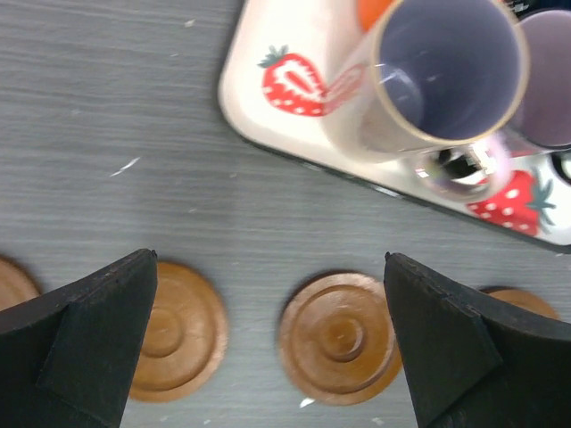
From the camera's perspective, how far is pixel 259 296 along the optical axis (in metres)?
0.313

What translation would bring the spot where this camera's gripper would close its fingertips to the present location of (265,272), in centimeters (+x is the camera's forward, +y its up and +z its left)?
(16.4, -2.9, 1.0)

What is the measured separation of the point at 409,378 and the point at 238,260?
20.2 cm

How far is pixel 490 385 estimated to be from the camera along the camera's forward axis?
7.9cm

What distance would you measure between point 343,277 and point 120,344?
0.219 metres

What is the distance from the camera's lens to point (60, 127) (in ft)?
0.950

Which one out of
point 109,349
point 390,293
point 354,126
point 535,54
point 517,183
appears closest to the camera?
point 109,349

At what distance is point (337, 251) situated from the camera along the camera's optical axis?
32.1cm

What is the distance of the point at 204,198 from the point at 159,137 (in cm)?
5.9

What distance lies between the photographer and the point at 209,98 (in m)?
0.304

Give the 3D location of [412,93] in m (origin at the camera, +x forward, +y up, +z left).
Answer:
(0.307, 0.095, -0.100)

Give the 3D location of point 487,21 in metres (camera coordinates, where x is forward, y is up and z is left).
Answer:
(0.205, 0.101, -0.107)

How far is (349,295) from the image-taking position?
12.32 inches

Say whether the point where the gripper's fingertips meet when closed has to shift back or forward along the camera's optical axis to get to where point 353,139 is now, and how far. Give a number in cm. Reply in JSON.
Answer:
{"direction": "forward", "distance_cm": 12.7}

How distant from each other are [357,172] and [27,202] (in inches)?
10.13

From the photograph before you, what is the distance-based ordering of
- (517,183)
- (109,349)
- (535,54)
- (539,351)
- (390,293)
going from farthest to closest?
(517,183) → (535,54) → (390,293) → (109,349) → (539,351)

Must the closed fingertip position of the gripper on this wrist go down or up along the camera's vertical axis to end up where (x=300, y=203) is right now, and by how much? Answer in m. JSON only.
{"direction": "up", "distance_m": 0.027}

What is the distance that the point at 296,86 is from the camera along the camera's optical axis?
30.9 centimetres

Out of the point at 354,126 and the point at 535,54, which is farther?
the point at 535,54

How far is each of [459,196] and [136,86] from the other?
253 mm

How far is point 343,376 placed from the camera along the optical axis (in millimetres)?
315

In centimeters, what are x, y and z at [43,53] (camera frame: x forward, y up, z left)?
(28.7, 12.3, 18.4)

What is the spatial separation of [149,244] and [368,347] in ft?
0.641

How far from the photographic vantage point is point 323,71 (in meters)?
0.312

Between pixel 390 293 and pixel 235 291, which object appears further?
pixel 235 291

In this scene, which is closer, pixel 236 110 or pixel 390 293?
pixel 390 293

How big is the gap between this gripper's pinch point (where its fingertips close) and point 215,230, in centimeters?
16.6
